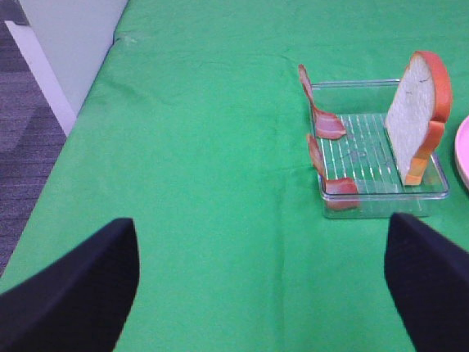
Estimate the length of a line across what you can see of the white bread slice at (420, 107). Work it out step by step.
Physical span ~ 13.8 cm
Opposite edges: (397, 167), (440, 60)
Span in pixels = sqrt((440 - 397)**2 + (167 - 60)**2) = 115 px
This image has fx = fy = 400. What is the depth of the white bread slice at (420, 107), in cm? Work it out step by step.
Depth = focal length * physical span / span in pixels = 400 * 13.8 / 115 = 48.0 cm
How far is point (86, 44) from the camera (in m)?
0.62
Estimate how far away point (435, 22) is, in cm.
73.0
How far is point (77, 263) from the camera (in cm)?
9.0
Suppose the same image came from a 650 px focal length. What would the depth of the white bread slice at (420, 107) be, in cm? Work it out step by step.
Depth = focal length * physical span / span in pixels = 650 * 13.8 / 115 = 78.0 cm
